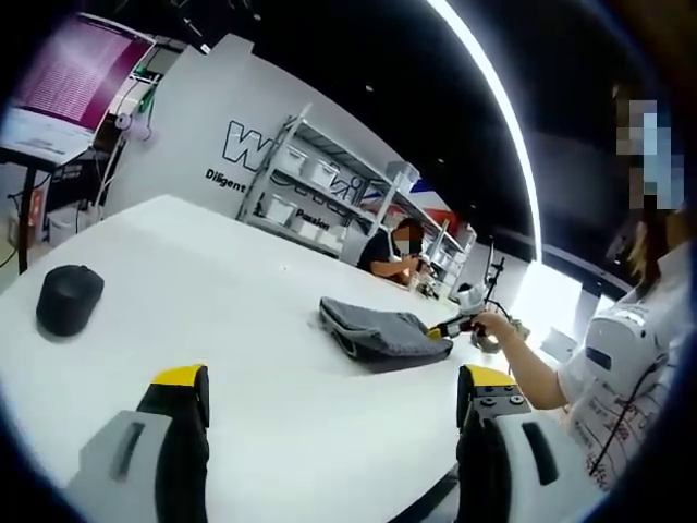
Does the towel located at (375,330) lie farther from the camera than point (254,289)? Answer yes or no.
No

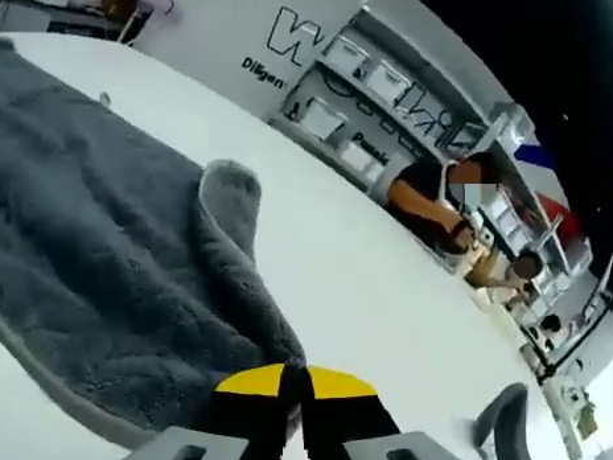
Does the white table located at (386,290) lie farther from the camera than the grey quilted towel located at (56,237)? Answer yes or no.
Yes

